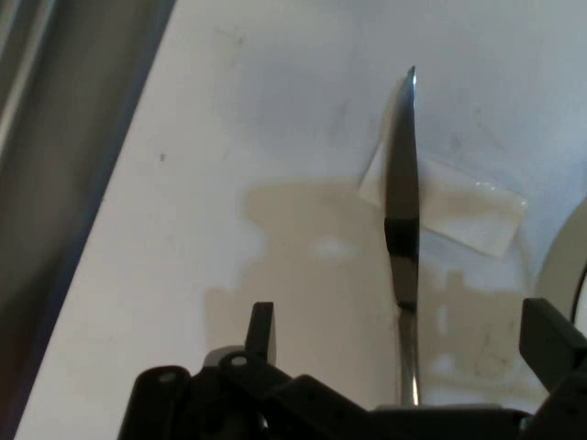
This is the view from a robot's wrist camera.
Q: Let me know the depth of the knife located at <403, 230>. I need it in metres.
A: 0.277 metres
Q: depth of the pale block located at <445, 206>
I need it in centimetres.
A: 27.0 centimetres
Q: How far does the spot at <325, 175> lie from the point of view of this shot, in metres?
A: 0.295 metres
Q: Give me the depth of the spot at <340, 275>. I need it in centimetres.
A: 29.5 centimetres
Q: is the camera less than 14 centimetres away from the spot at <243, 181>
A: no
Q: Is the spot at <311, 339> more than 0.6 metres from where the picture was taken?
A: no
